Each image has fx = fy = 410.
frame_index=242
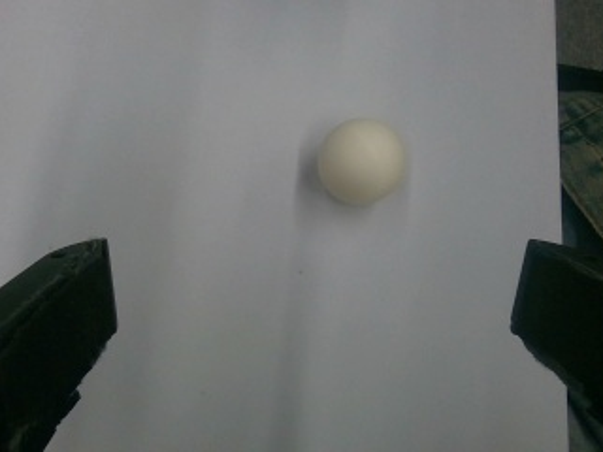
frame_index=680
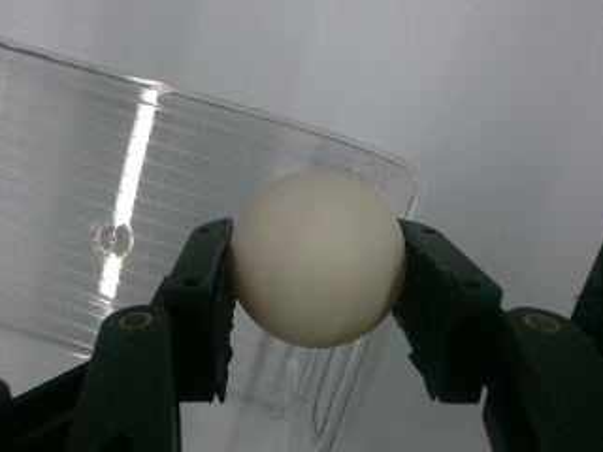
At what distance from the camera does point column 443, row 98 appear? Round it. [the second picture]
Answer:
0.22 m
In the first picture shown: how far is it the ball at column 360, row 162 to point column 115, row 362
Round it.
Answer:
0.15 m
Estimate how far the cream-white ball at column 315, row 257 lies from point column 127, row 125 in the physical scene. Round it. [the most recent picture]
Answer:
0.18 m
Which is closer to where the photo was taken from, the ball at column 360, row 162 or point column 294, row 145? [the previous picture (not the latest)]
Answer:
the ball at column 360, row 162
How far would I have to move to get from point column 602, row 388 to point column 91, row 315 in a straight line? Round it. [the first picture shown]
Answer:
0.09 m
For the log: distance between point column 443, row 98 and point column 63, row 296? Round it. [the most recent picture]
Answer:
0.24 m
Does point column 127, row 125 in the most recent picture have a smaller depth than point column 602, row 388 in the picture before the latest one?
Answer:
no
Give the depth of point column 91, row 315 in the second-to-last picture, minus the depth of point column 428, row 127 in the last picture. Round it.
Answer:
-0.15 m
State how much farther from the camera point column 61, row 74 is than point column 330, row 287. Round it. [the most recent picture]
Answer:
0.14 m
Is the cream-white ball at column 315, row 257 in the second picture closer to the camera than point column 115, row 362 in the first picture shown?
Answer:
yes
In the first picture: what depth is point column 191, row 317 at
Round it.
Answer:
0.20 m
